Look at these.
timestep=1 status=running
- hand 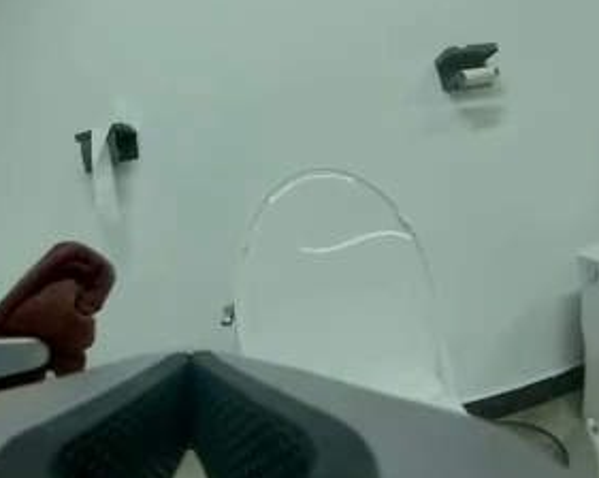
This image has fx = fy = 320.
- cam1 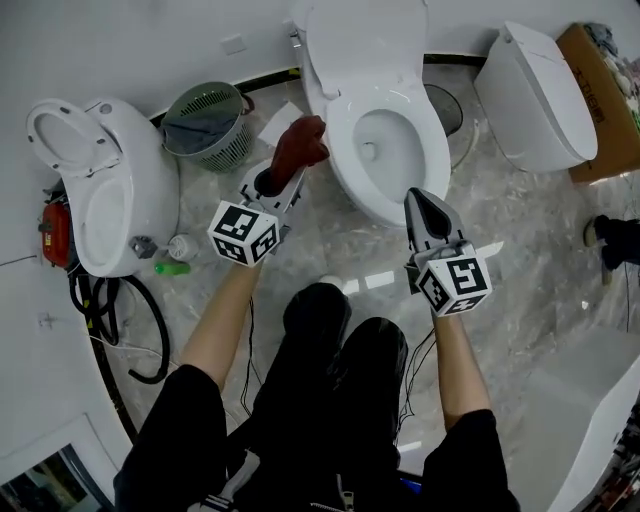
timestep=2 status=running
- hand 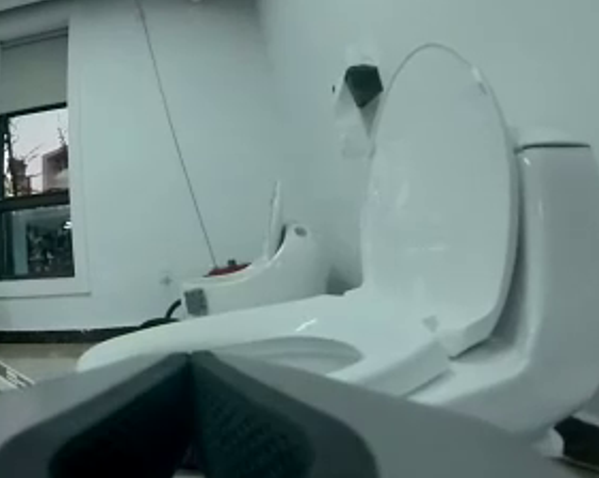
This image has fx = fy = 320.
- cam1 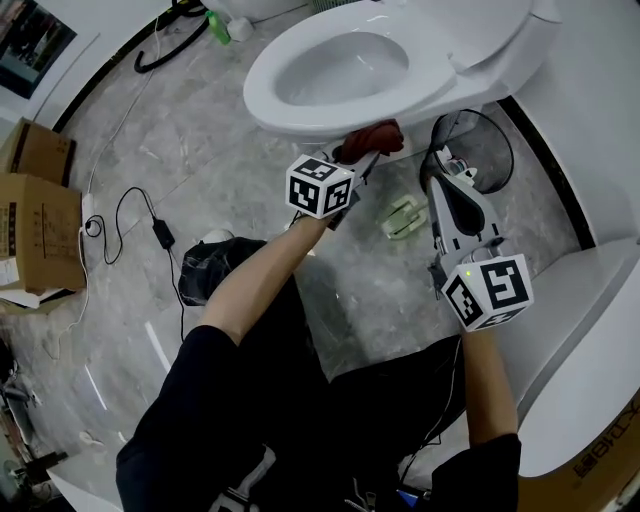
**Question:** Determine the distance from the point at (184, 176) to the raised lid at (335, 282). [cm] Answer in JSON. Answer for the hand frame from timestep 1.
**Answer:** {"answer_cm": 58.0}

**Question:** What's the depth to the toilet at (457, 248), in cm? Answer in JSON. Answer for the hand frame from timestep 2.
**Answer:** {"answer_cm": 44.4}

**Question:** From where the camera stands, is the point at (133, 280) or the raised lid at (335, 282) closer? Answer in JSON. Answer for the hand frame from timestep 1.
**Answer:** {"answer": "raised lid at (335, 282)"}

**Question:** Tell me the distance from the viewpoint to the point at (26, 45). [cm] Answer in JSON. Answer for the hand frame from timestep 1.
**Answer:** {"answer_cm": 84.6}

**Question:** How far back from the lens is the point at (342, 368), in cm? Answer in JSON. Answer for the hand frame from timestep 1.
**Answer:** {"answer_cm": 58.8}

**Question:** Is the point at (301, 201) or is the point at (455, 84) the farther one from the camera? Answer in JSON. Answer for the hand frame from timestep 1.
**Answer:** {"answer": "point at (455, 84)"}

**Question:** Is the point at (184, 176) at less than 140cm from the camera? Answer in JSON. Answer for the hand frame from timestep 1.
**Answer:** {"answer": true}

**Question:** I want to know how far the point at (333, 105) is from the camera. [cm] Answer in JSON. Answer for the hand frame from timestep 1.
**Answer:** {"answer_cm": 92.2}

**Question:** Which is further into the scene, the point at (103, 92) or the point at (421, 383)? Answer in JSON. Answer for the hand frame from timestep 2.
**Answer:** {"answer": "point at (103, 92)"}

